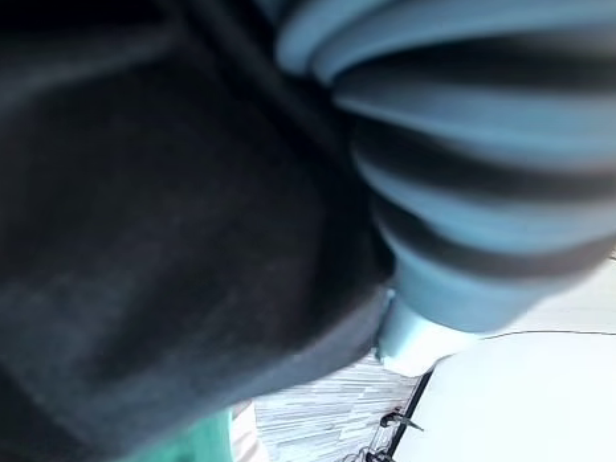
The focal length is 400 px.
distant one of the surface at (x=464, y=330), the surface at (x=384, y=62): the surface at (x=464, y=330)
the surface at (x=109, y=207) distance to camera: 3.2 inches
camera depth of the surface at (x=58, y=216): 3.2 inches
